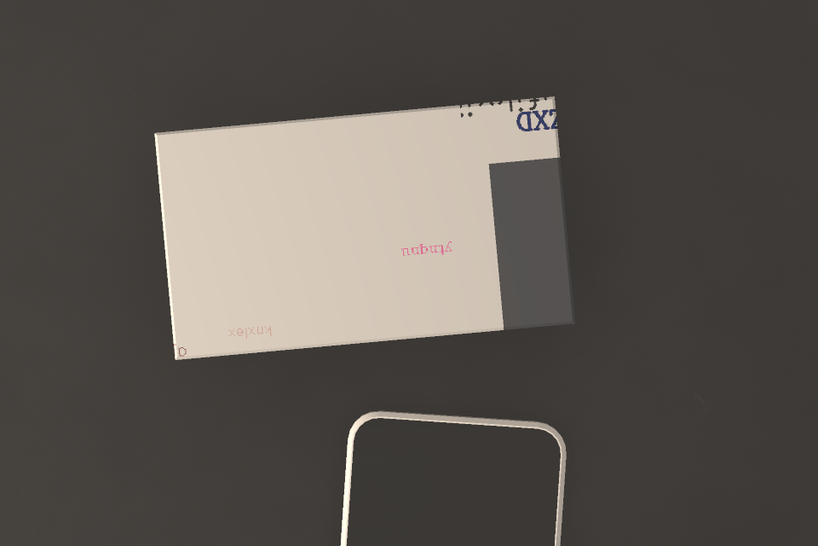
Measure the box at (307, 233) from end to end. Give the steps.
True size: about 11.9 cm
Edges: (164, 246), (564, 210)
Apparent size = sqrt((564 - 164)^2 + (246 - 210)^2) = 402 px
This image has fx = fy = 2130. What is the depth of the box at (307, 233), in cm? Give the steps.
Depth = focal length * true size / apparent size = 2130 * 11.9 / 402 = 63.1 cm
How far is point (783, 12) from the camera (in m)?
0.712
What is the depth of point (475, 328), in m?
0.633
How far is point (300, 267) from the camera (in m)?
0.633
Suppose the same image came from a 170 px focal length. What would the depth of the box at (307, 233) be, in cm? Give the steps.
Depth = focal length * true size / apparent size = 170 * 11.9 / 402 = 5.0 cm
